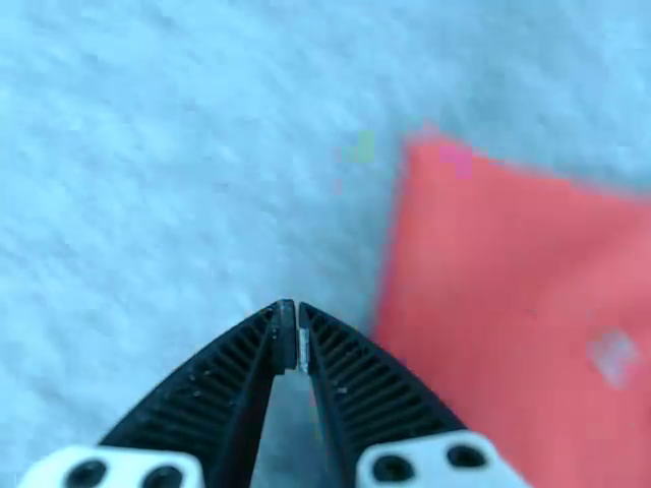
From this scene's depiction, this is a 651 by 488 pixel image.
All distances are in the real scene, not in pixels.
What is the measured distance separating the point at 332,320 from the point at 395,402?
3.2cm

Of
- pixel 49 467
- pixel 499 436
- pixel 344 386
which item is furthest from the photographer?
pixel 499 436

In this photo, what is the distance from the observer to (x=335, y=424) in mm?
86

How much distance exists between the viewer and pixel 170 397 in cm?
9.1

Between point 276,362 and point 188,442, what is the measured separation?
0.040 m

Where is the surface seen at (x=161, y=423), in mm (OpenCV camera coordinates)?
(-28, 34, 85)

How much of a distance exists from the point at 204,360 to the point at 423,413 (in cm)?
4.7

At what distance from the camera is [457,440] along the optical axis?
3.07 inches

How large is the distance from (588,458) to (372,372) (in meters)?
0.113

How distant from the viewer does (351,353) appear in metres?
0.105

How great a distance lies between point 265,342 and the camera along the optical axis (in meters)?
0.111

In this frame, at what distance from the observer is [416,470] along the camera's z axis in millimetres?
73

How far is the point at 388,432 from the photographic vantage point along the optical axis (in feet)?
0.270

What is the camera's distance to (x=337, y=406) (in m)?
0.090

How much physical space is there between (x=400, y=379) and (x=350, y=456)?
0.076 ft

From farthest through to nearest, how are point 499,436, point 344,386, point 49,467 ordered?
1. point 499,436
2. point 344,386
3. point 49,467

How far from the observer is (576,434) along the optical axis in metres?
0.158

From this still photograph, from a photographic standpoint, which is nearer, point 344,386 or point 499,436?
point 344,386

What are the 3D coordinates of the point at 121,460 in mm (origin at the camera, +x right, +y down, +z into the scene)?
(-30, 35, 73)

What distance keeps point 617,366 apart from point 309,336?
114 millimetres

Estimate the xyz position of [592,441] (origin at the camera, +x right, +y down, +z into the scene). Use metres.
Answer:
(0.095, 0.070, 0.159)
